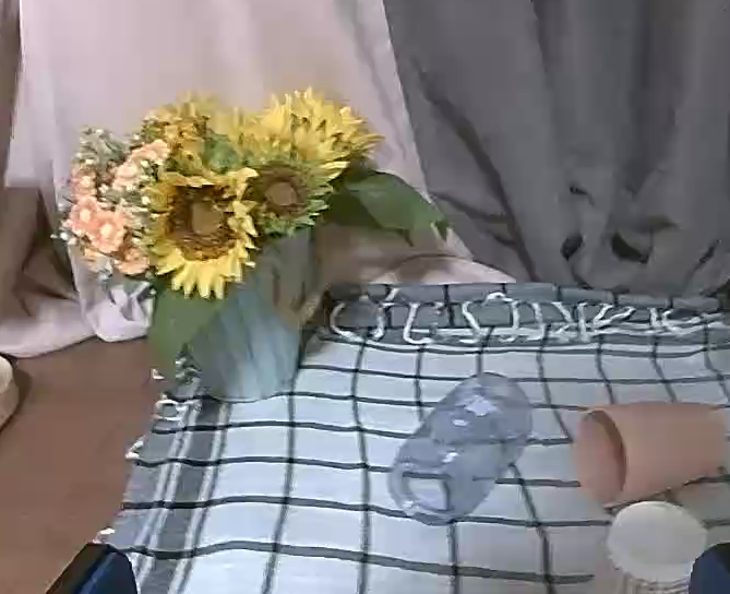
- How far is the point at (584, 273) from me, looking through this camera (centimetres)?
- 71.5 centimetres.
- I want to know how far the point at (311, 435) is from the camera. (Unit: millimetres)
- 573 millimetres.
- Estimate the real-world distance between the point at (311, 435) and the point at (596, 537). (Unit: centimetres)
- 25.8 centimetres.
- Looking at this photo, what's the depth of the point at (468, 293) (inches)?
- 28.8 inches.
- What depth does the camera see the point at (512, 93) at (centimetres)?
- 61.9 centimetres.
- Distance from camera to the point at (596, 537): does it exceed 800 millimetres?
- No.
